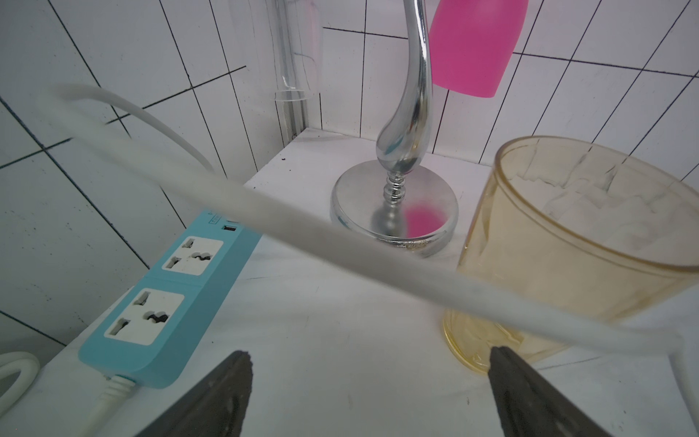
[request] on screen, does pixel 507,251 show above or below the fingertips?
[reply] above
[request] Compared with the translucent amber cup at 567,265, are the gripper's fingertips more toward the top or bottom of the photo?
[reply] bottom
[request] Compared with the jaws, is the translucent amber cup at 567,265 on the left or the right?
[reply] right
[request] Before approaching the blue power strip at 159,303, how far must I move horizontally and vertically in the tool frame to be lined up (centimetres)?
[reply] left by 13.9 centimetres; down by 3.6 centimetres
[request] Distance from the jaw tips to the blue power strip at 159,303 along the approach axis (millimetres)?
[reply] approx. 63 millimetres
